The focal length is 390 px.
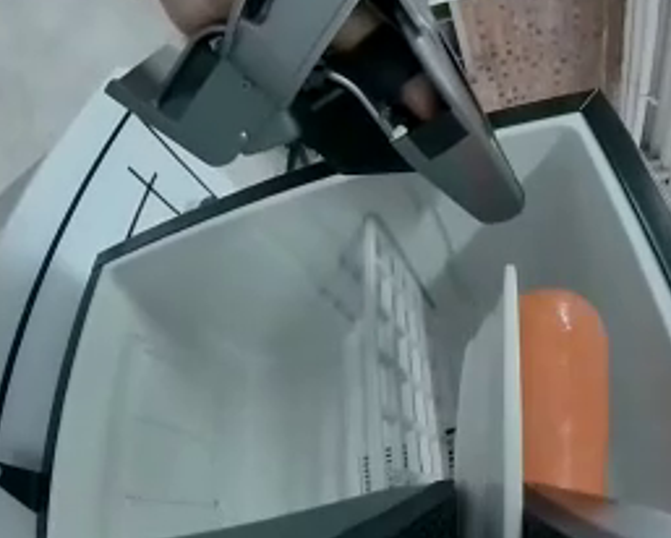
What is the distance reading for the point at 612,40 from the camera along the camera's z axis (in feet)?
7.215

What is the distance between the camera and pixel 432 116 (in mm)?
154

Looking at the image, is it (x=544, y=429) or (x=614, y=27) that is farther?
(x=614, y=27)

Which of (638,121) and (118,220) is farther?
(638,121)

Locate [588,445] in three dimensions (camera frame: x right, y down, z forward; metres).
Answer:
(0.076, 0.056, 0.098)

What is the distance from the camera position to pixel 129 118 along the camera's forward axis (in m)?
0.496

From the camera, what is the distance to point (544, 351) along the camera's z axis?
0.111 metres

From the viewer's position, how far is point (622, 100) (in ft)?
8.073

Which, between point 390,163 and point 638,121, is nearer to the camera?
point 390,163

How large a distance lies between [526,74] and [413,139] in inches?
123.42

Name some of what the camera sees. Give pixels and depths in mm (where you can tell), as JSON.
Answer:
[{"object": "carrot", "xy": [560, 395], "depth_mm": 104}, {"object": "plate", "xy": [486, 489]}]

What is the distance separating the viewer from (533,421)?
0.104 m

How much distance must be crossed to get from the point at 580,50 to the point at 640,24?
21.21 inches

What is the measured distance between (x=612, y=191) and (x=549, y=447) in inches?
6.14

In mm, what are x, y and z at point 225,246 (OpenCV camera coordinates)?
(-86, -17, 324)

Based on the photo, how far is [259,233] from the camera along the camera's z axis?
0.311 meters

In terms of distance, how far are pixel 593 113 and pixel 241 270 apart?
29.3 cm

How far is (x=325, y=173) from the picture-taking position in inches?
11.08
